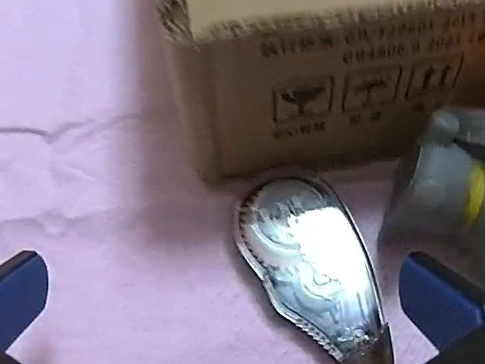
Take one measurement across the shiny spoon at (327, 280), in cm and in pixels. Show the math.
Physical size ≈ 3.6 cm
Edges: (276, 312), (368, 256)
Size in the image = √((368 − 276)² + (312 − 256)²) = 108 px
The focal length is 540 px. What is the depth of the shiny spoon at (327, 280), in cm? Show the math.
Distance from the camera = focal length × physical size / size in the image = 540 × 3.6 / 108 = 18.0 cm
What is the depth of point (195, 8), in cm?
24.3
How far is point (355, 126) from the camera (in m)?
0.189
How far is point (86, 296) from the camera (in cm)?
17.9
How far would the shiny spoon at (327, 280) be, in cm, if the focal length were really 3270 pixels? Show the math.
Distance from the camera = focal length × physical size / size in the image = 3270 × 3.6 / 108 = 109.0 cm
